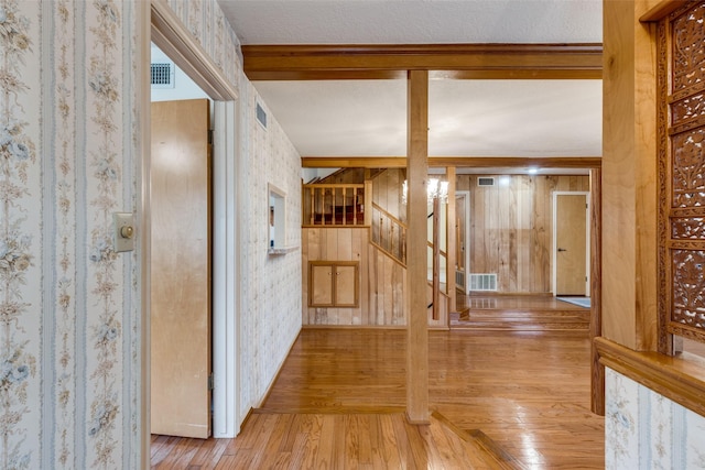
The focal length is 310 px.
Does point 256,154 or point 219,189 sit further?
point 256,154

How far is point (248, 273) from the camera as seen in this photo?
214 cm

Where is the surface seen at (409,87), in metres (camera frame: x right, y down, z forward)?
(0.40, -1.03, 2.16)

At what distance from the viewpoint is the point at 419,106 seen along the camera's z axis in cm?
212

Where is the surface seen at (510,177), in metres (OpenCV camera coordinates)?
(3.30, -1.20, 6.47)

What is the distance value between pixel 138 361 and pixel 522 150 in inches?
200

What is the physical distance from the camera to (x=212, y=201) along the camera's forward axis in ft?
6.17

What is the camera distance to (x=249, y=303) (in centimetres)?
217

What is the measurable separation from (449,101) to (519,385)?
282cm

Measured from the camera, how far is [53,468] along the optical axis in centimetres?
75

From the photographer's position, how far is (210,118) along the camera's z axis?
1.90m

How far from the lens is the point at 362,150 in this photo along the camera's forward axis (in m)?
4.50

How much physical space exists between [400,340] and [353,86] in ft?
10.6

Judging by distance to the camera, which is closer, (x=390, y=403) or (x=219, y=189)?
(x=219, y=189)

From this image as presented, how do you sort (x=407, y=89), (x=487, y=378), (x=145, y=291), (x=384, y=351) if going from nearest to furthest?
(x=145, y=291), (x=407, y=89), (x=487, y=378), (x=384, y=351)

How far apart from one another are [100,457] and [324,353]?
9.96 ft

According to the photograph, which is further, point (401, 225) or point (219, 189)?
point (401, 225)

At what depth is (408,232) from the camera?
7.02 ft

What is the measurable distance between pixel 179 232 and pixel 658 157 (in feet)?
6.94

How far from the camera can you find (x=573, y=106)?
9.95 ft

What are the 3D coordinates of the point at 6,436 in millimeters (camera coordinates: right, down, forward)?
(-733, 427, 656)

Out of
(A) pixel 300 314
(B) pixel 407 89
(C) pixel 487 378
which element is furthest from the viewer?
(A) pixel 300 314

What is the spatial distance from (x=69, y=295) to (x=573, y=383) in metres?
3.95
